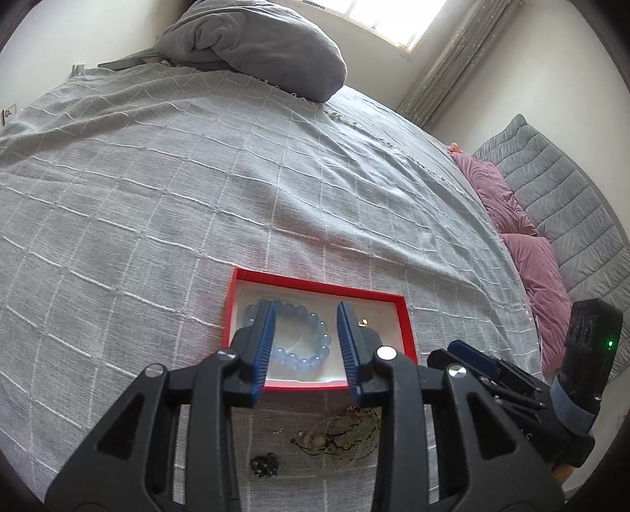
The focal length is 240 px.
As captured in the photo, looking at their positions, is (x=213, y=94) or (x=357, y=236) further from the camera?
(x=213, y=94)

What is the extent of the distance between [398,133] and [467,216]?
48.1cm

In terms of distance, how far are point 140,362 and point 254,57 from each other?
705 millimetres

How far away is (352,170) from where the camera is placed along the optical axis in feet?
1.59

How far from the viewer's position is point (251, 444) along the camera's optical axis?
15.2 cm

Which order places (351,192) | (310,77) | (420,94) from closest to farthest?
(351,192) < (310,77) < (420,94)

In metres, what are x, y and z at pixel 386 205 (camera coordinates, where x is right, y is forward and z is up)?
(0.156, 0.445, 0.082)

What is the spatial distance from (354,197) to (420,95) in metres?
2.19

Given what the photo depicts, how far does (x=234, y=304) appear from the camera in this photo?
0.599 ft

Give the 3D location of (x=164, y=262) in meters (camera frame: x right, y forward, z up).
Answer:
(-0.140, 0.214, -0.014)

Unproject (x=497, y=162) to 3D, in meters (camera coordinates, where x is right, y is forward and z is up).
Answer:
(1.300, 1.181, 0.583)

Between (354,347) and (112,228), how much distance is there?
261 mm

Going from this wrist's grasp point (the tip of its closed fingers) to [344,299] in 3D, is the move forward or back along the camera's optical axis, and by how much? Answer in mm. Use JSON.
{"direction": "forward", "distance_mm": 95}

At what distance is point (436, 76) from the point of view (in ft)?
5.25

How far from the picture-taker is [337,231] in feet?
1.08

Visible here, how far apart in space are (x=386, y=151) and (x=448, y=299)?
47.3 centimetres

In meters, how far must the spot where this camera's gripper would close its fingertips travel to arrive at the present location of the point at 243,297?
0.08

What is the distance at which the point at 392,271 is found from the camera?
343 millimetres

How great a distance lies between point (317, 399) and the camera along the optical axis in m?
0.20

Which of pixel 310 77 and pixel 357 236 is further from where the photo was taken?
pixel 310 77

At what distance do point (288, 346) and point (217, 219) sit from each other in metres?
0.17

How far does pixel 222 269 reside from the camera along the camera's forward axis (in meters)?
0.24

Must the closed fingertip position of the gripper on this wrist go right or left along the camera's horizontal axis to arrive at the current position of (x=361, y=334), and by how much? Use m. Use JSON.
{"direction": "right", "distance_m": 0.024}

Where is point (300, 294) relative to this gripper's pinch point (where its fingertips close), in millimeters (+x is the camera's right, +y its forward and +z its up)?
(-4, 81, -6)

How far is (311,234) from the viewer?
1.024 ft

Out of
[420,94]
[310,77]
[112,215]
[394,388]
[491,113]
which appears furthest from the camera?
[420,94]

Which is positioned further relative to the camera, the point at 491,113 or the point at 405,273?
the point at 491,113
